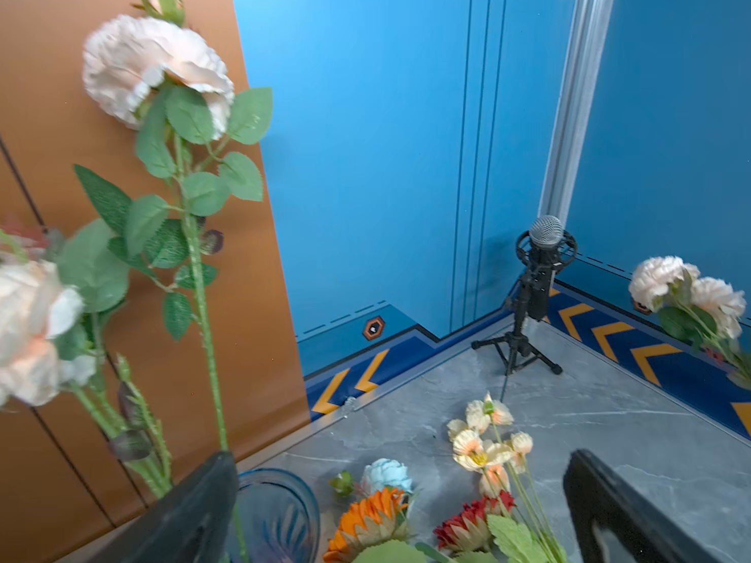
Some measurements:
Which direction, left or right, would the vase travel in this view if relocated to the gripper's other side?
Right.

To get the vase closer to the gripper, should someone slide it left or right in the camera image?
Right.

